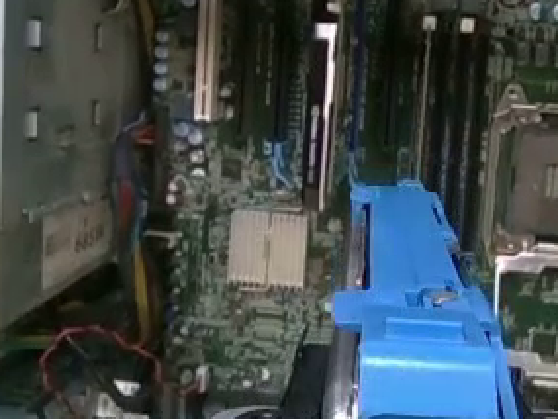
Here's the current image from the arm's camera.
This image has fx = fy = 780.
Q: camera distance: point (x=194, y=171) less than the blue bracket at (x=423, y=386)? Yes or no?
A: No.
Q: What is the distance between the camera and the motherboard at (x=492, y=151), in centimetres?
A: It's about 42.4 cm away.
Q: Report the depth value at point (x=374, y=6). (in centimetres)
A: 42.0 cm from the camera.
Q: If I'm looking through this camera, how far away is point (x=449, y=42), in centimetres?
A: I'd say 41.5 cm.
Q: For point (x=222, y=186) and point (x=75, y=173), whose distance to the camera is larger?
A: It would be point (x=222, y=186).
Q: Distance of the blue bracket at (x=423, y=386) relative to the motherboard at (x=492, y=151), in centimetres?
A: My estimate is 33.8 cm.
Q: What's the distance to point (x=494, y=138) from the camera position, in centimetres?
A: About 42.3 cm from the camera.
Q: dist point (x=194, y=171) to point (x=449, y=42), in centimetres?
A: roughly 16.3 cm
